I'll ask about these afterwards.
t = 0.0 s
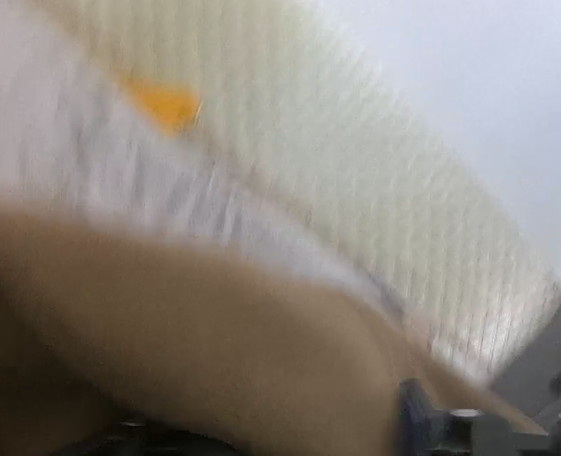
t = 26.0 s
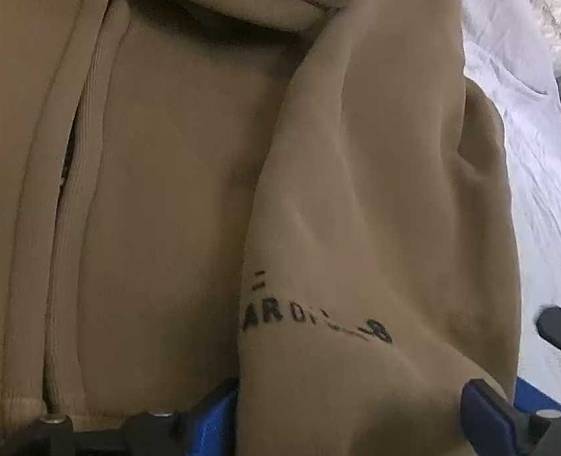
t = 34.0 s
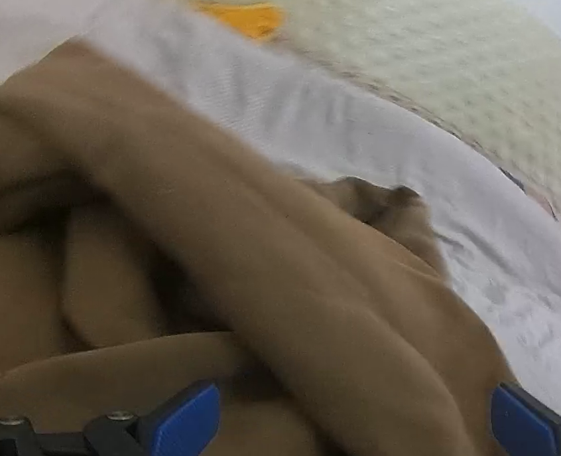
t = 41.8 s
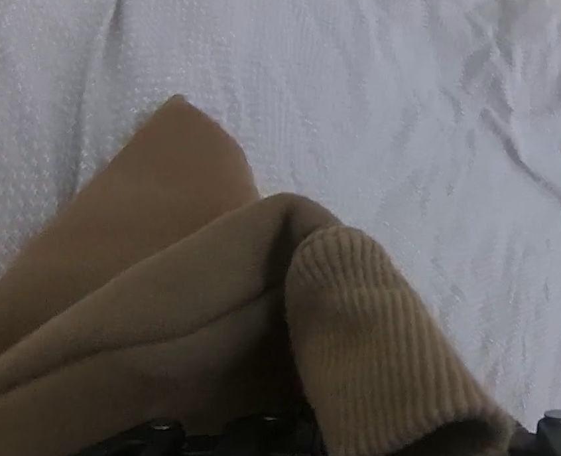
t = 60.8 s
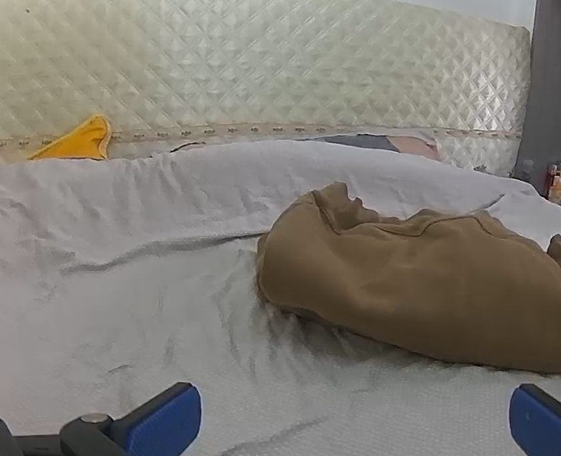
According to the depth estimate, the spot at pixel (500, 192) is 1191 mm from the camera.
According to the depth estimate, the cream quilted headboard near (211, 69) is 1232 mm from the camera.
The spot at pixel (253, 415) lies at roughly 491 mm from the camera.
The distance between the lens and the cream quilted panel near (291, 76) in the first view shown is 1115 mm.
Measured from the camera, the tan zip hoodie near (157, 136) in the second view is 208 mm away.
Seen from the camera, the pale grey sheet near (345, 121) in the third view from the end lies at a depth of 802 mm.
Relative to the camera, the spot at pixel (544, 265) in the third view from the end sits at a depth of 908 mm.
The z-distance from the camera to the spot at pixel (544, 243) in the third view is 913 mm.
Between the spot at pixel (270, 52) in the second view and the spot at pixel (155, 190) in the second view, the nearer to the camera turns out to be the spot at pixel (155, 190) in the second view.
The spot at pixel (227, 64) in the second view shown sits 259 mm from the camera.
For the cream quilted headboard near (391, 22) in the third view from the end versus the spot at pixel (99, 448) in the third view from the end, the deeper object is the cream quilted headboard near (391, 22) in the third view from the end.
